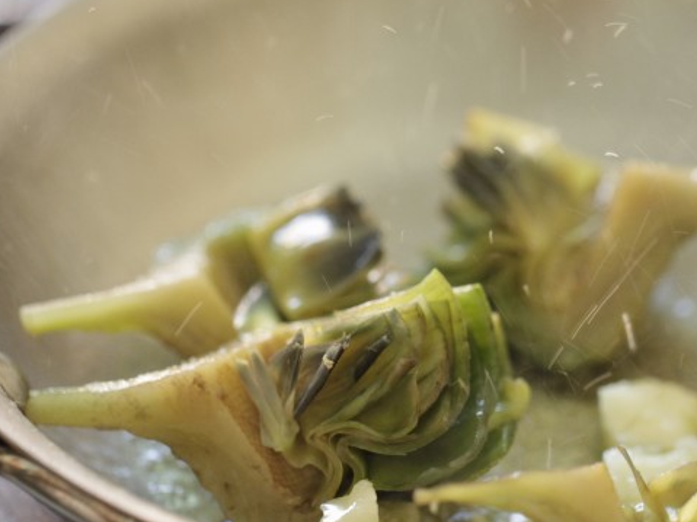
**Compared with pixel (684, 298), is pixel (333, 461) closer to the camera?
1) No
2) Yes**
2) Yes

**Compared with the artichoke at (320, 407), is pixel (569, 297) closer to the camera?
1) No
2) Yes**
1) No

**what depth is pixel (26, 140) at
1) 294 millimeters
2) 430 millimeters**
2) 430 millimeters

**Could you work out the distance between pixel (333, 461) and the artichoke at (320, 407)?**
10 millimeters

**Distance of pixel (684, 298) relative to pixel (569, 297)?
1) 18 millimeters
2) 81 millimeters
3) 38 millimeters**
3) 38 millimeters

